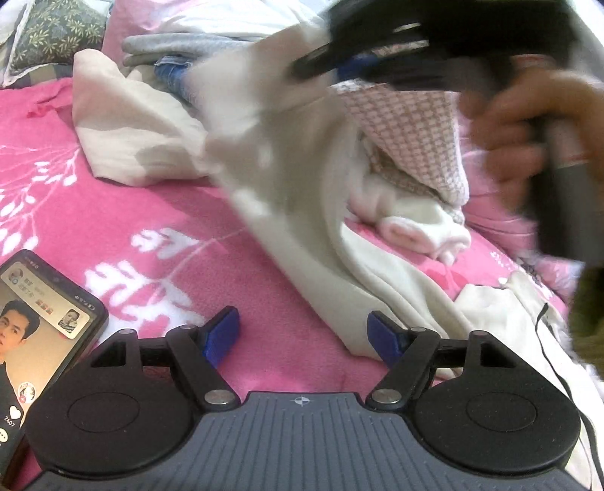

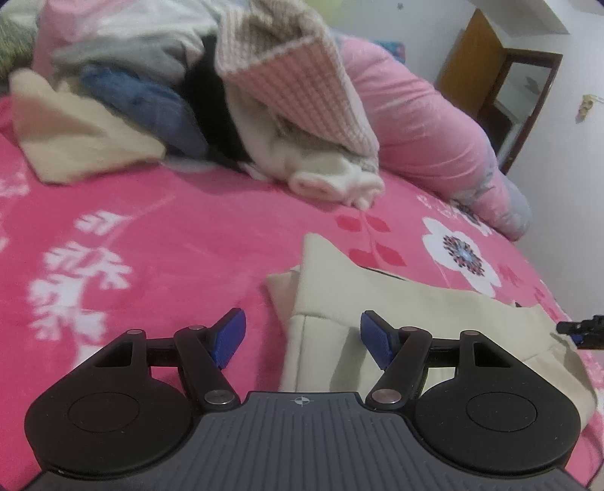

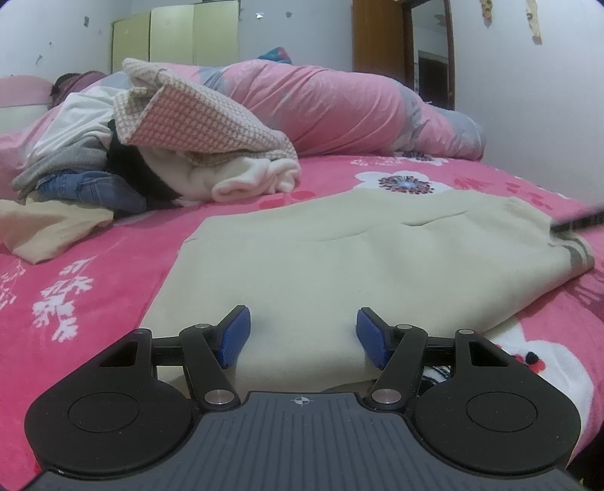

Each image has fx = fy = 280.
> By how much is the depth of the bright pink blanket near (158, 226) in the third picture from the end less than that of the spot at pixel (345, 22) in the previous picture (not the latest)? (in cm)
162.8
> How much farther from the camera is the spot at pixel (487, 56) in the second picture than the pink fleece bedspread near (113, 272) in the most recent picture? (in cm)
148.0
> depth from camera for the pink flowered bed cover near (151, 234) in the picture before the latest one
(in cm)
22.1
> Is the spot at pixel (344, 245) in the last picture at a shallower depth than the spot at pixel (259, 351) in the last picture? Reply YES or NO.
NO
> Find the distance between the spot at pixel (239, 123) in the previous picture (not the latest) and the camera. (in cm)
37.5
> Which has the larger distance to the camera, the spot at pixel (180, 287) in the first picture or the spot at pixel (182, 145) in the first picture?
spot at pixel (182, 145) in the first picture
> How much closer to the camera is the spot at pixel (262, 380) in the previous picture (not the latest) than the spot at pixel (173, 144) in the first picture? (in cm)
7.4
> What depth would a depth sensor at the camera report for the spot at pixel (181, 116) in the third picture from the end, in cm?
25.3
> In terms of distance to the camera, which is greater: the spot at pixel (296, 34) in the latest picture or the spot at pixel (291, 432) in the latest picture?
spot at pixel (296, 34) in the latest picture
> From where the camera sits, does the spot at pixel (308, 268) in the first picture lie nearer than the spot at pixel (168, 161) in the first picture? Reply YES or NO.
YES
